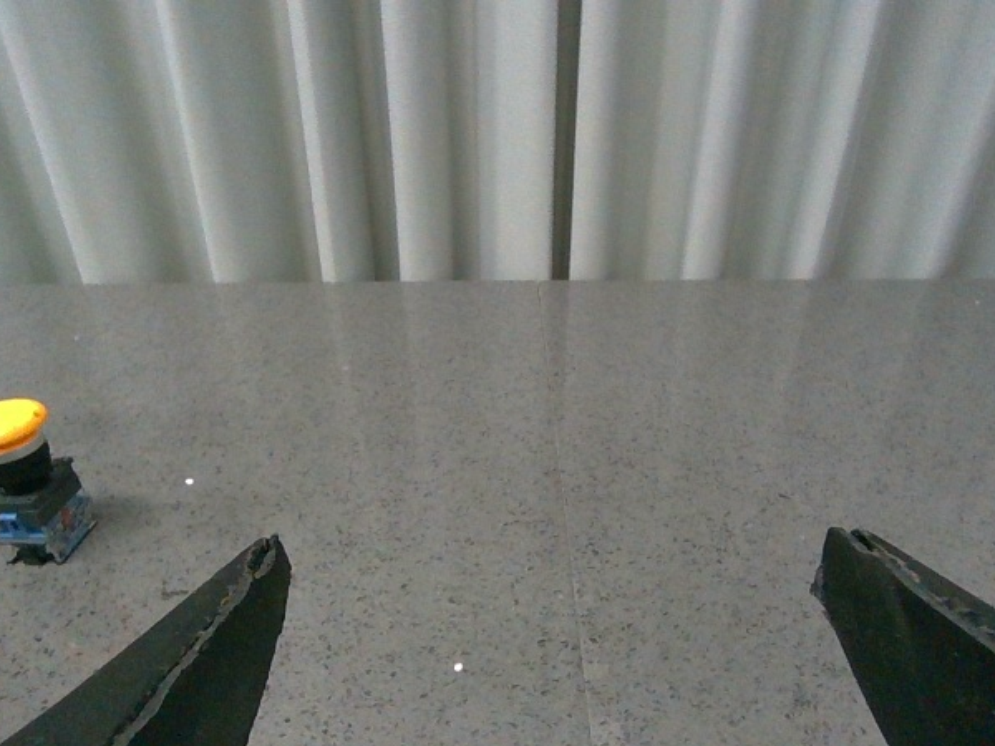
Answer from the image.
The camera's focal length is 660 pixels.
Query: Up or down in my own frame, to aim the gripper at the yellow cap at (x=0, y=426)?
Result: down
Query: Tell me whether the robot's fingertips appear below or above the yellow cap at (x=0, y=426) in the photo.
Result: below
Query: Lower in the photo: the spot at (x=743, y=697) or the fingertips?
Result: the spot at (x=743, y=697)
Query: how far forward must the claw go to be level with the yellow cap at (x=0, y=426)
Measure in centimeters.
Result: 17.5 centimeters
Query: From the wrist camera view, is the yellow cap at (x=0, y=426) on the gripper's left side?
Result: yes
